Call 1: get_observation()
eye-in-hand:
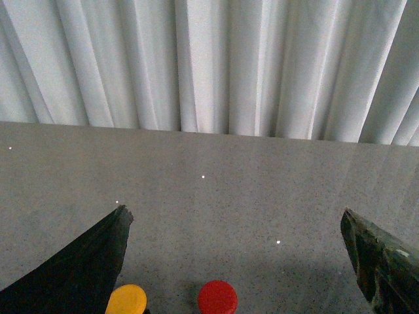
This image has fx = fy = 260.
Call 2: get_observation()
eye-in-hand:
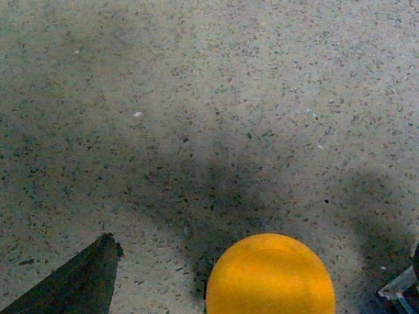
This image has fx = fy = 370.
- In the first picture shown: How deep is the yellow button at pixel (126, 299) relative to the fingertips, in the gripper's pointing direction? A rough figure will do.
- approximately 7 cm
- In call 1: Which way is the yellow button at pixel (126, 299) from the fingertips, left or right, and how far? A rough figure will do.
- left by 9 cm
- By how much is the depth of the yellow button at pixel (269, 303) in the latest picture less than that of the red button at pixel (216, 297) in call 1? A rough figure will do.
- 14 cm
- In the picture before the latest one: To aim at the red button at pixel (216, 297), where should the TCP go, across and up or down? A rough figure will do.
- left by 0 cm / down by 16 cm
